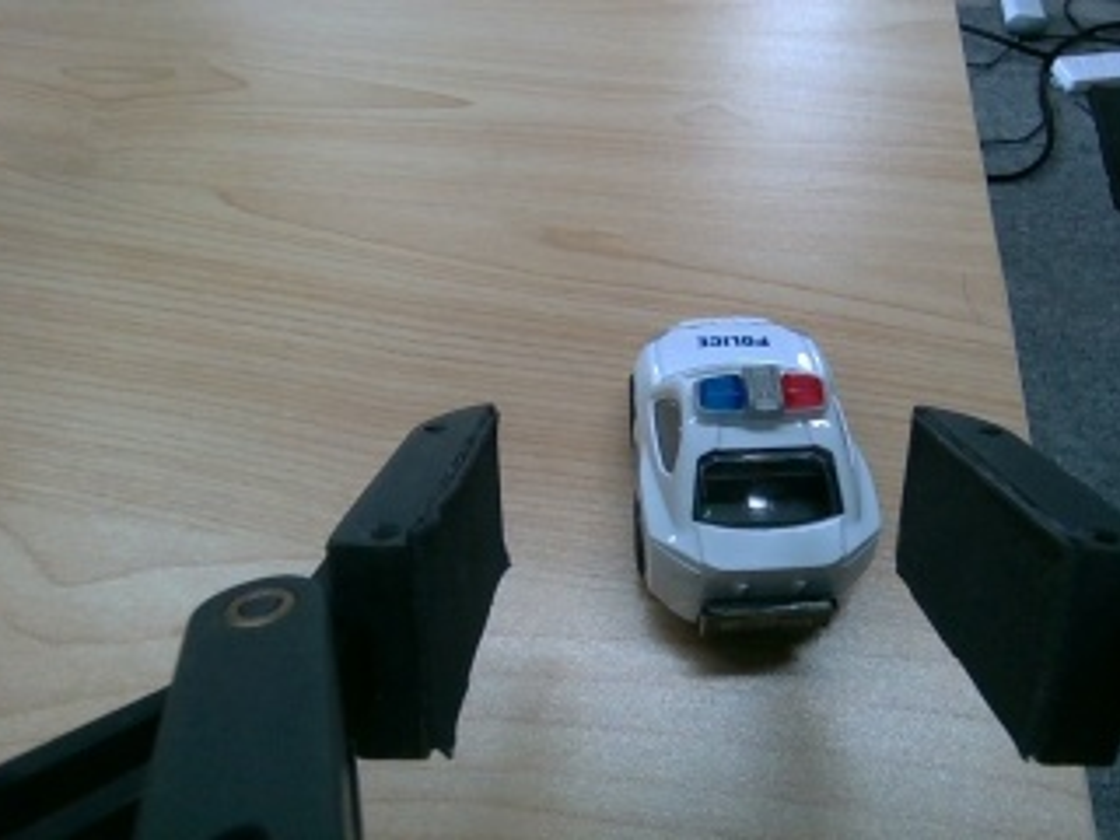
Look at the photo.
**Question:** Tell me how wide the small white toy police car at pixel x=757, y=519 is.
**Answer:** About 1.5 in across.

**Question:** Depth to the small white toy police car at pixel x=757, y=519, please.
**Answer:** Looks like 4.9 in.

